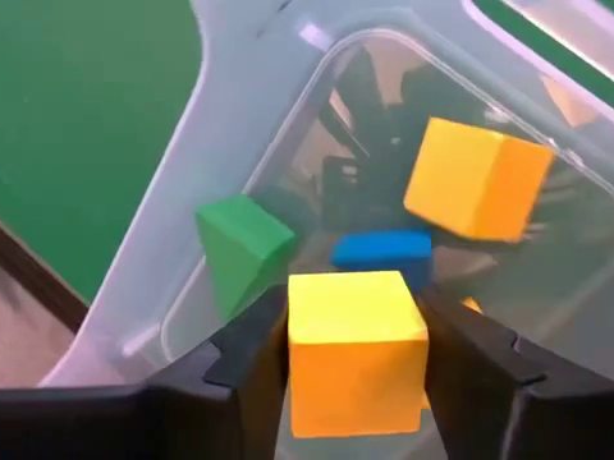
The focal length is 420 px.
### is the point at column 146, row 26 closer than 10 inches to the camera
yes

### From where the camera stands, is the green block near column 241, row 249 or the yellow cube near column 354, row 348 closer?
the yellow cube

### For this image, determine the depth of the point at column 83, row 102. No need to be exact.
7 inches

